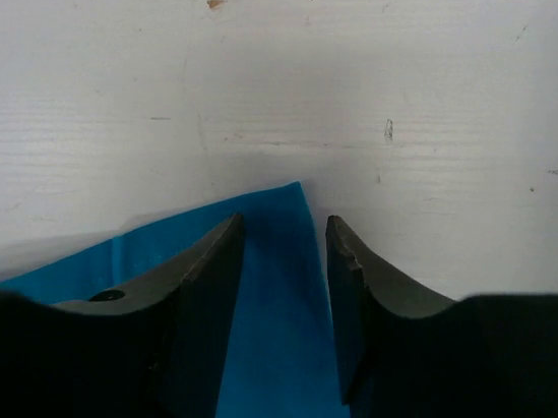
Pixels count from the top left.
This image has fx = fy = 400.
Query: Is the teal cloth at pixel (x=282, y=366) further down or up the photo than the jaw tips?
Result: down
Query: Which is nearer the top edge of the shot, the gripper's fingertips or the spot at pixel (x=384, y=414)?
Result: the gripper's fingertips
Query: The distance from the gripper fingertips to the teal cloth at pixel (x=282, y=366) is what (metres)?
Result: roughly 0.060 m
